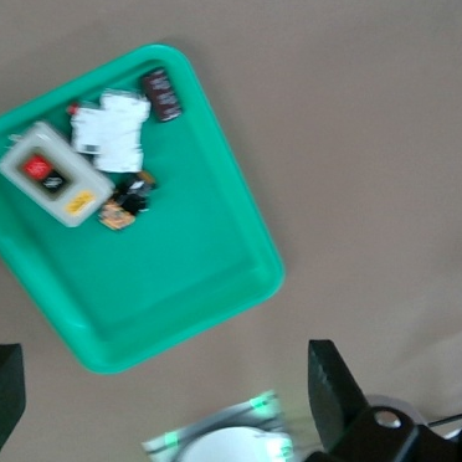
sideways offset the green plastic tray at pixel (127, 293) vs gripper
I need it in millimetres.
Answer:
Left by 76 millimetres.
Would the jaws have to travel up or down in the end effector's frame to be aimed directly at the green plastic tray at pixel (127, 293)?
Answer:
Down.
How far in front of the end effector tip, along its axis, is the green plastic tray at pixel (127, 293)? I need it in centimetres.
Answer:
40.4 centimetres.
